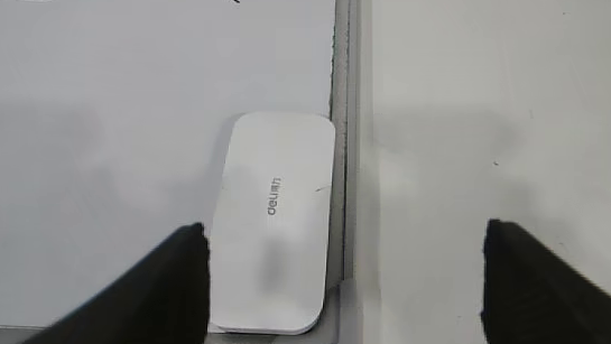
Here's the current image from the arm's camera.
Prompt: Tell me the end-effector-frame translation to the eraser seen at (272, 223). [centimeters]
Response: Left: 4 cm, then down: 9 cm, then forward: 15 cm.

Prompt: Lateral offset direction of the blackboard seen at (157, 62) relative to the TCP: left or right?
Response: Left.

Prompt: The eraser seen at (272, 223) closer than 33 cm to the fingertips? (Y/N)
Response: Y.

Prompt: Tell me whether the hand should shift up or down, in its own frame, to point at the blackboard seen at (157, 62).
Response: Down.

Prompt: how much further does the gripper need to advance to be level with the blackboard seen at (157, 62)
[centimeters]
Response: Roughly 29 cm.

